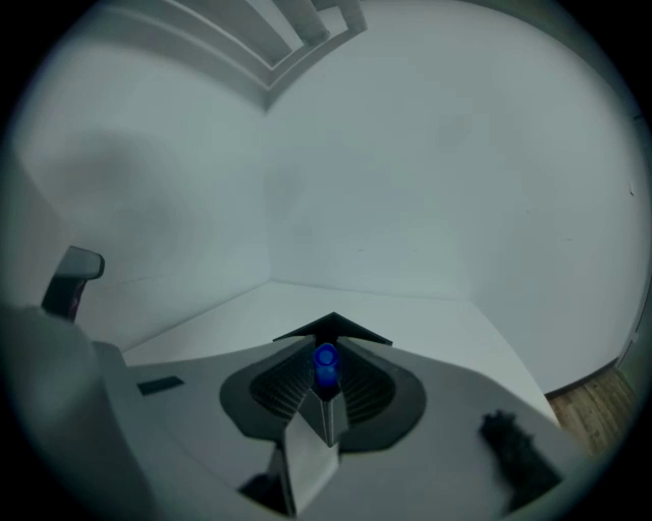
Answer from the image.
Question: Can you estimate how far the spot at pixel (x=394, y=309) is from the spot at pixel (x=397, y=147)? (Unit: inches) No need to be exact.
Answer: 20 in

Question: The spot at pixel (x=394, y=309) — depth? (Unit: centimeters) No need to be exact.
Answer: 42 cm

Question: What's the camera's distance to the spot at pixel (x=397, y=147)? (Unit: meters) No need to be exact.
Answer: 0.41 m

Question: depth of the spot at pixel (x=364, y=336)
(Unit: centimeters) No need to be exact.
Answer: 17 cm

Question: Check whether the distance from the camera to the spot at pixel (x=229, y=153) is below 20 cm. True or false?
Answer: false

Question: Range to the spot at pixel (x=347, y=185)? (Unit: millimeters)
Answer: 495 mm

